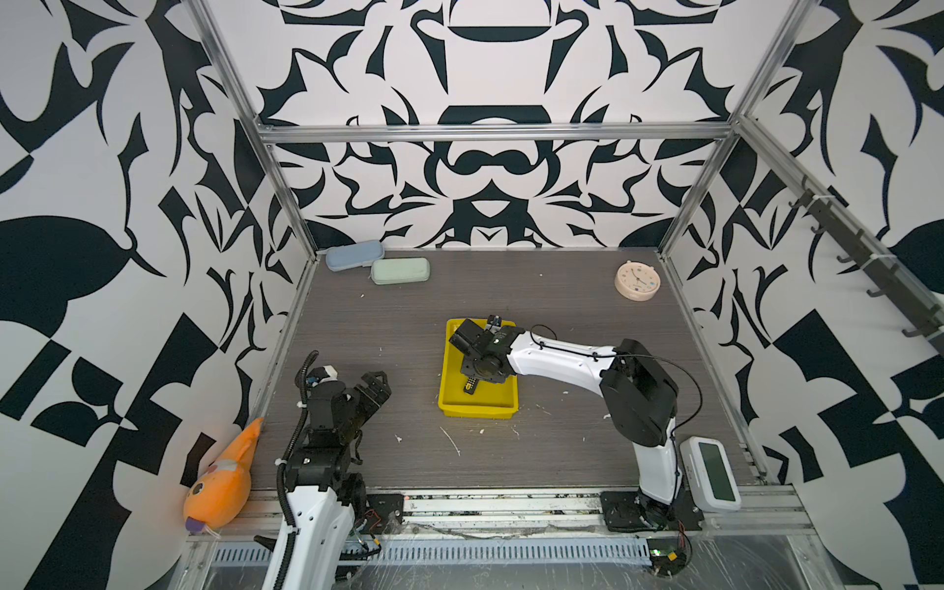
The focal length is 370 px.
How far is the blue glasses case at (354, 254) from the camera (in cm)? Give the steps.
Actual span ≈ 18.4 cm
Opposite edges: (325, 261), (383, 248)
Span in the image = √((383 - 325)² + (261 - 248)²) = 59 px
Distance from the camera = focal length × actual span / span in the image = 370 × 18.4 / 59 = 115.4 cm
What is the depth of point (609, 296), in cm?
112.3
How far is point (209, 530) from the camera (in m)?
0.671
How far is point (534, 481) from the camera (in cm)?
79.9
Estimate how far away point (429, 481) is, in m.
0.800
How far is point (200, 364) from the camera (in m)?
0.782
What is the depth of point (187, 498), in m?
0.699
